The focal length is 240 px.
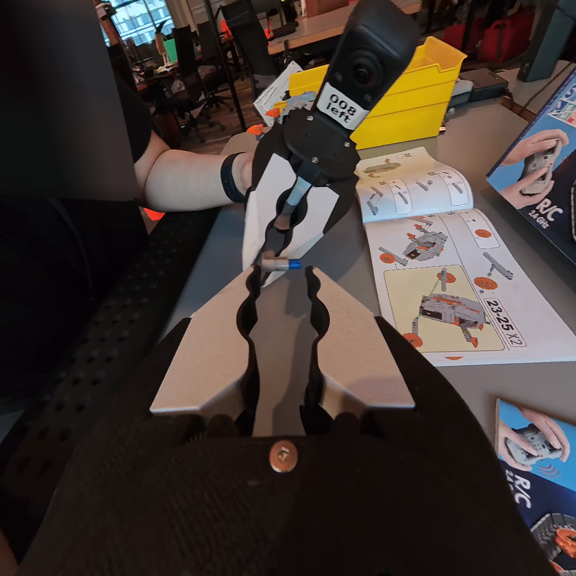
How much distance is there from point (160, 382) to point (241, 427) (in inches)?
5.56

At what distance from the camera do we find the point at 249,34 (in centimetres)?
155.8

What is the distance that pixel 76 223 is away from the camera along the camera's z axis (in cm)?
26.4

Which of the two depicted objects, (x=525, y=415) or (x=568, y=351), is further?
(x=568, y=351)

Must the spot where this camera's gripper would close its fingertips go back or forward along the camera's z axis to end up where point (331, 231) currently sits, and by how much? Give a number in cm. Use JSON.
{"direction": "forward", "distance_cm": 16.2}

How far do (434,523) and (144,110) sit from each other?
49.0 cm

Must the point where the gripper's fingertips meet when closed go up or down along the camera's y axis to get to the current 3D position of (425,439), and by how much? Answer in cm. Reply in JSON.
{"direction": "down", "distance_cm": 4.9}

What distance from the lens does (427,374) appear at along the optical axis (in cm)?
7.1

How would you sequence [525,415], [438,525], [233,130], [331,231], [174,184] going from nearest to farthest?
[438,525]
[525,415]
[331,231]
[174,184]
[233,130]

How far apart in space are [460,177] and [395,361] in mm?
321

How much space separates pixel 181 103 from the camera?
296.4 centimetres

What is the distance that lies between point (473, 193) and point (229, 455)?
385 millimetres

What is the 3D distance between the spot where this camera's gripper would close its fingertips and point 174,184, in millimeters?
292

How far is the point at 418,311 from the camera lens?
21.5 cm

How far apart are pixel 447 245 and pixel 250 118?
3.859 m

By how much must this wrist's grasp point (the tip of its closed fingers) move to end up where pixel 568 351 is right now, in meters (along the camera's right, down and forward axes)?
(0.200, 0.058, 0.018)

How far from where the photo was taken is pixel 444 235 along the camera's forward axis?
25.6cm

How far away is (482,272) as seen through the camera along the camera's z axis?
22.5 centimetres

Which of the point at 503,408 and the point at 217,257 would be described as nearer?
the point at 503,408

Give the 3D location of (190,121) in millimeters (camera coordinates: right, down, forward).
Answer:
(-1376, -2336, 3394)

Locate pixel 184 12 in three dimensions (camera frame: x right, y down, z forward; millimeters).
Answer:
(-1925, -5113, 4489)

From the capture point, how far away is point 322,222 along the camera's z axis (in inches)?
7.72

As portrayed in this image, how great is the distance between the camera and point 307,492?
4.5 cm

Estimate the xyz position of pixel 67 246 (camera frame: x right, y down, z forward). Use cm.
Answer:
(-23.4, -4.4, 25.6)

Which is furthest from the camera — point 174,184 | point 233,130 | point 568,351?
point 233,130

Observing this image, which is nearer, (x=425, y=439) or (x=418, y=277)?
(x=425, y=439)

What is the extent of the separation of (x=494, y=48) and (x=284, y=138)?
13.141ft
